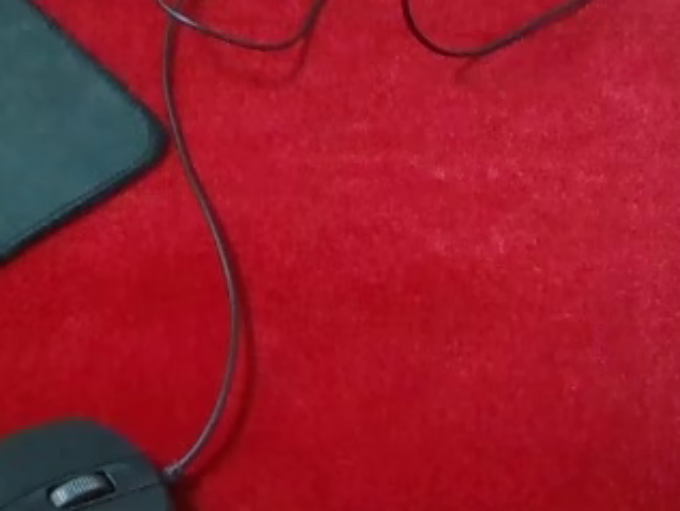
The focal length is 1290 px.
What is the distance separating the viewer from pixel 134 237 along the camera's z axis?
1.451 ft

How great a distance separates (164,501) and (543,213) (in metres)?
0.166

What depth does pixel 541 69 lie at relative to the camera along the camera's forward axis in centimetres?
48.7

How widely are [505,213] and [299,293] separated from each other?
7.7 cm

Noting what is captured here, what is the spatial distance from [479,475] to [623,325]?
7.2 centimetres

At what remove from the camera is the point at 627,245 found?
44.0 cm

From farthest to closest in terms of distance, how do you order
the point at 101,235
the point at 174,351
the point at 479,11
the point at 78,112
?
1. the point at 479,11
2. the point at 78,112
3. the point at 101,235
4. the point at 174,351

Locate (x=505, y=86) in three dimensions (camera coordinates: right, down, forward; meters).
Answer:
(0.061, -0.063, 0.482)

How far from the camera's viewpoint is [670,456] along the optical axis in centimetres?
39.6

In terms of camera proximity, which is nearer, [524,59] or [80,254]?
[80,254]

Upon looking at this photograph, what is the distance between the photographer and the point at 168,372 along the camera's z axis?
0.411m

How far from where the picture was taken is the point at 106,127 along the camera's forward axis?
18.43 inches

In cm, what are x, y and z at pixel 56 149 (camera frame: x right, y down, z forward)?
(-10.3, -3.8, 46.3)

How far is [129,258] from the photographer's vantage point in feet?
1.435

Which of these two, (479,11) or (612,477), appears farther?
(479,11)

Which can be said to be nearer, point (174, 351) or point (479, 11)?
point (174, 351)

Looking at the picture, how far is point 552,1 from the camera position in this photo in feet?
1.669

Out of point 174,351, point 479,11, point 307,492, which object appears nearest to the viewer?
point 307,492

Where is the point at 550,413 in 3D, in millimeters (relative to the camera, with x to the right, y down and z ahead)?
(64, 48, 404)

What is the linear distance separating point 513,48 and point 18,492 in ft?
0.830

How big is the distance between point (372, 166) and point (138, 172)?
8.4 cm

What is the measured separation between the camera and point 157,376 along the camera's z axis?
1.346 ft

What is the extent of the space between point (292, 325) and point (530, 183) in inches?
3.96
